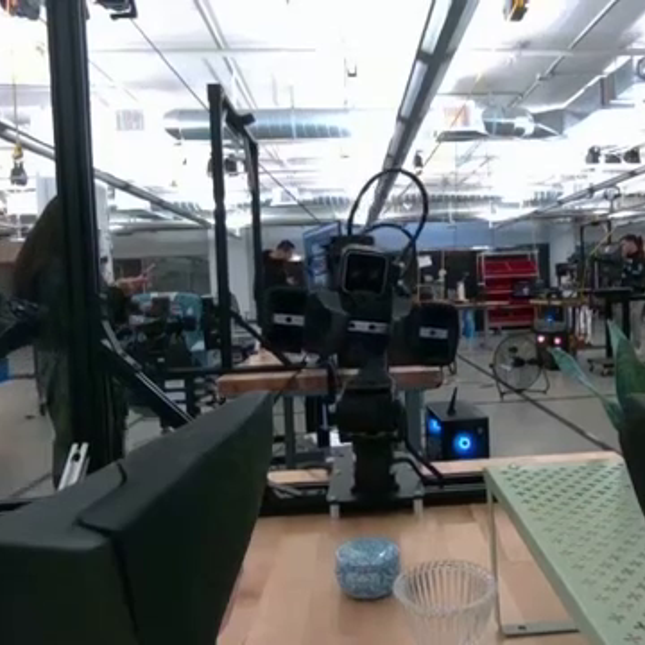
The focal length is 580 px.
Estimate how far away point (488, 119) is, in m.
5.35
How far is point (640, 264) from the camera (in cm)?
522.3
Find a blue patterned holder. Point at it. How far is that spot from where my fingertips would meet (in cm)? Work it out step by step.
Where the fingertips would meet: pixel (454, 419), depth ~ 10.9 cm
Blue patterned holder: pixel (368, 567), depth ~ 53.0 cm
Forward = object depth - fingertip depth = 53.0 - 10.9 = 42.1 cm
Right of the fingertips ~ -3.8 cm
Down from the fingertips ~ 20.7 cm
Straight-line distance = sqrt(forward**2 + right**2 + down**2) = sqrt(42.1**2 + (-3.8)**2 + 20.7**2) = 47.1 cm
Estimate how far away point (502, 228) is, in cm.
570.1
